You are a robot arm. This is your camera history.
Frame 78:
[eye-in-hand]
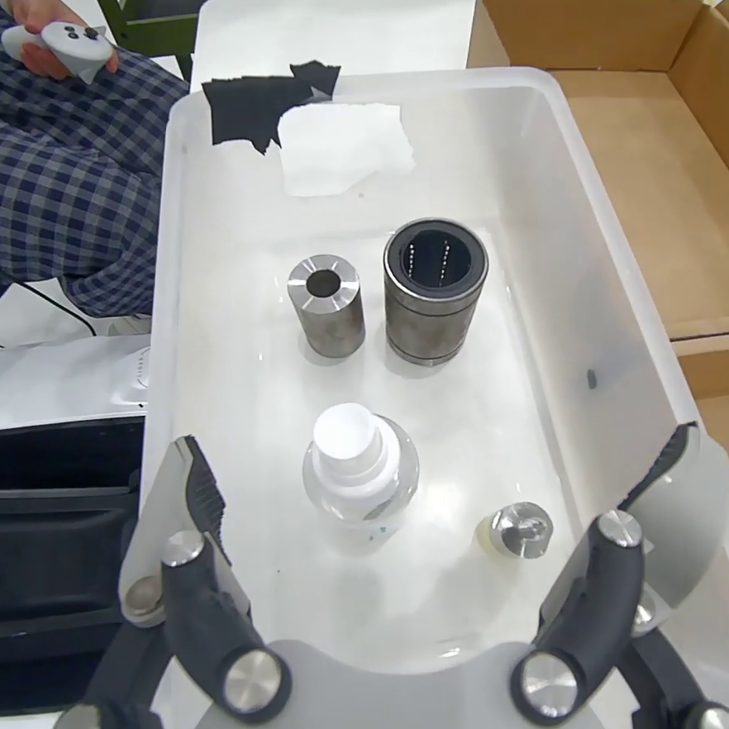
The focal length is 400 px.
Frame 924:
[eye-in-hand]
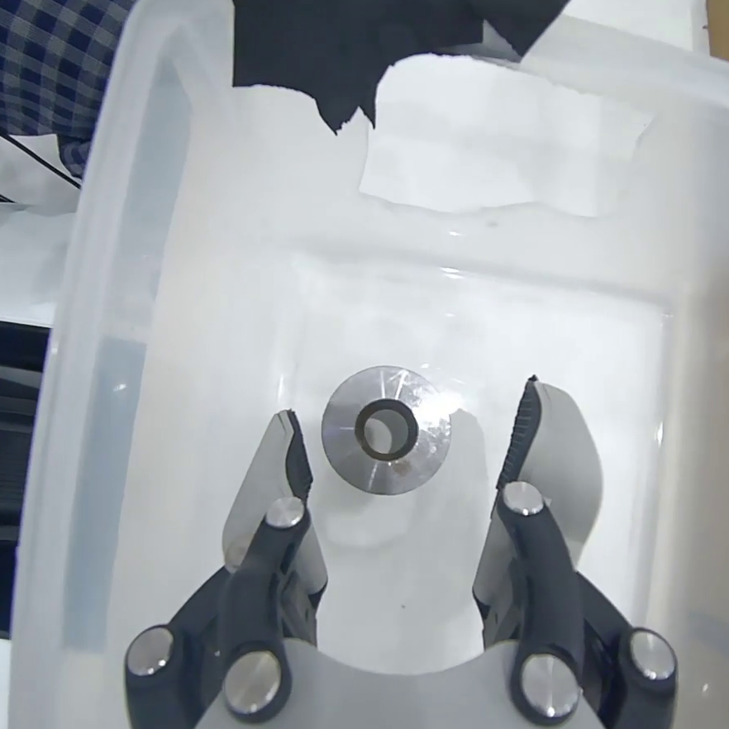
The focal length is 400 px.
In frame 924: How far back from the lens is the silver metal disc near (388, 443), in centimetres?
About 11.6 centimeters from the camera.
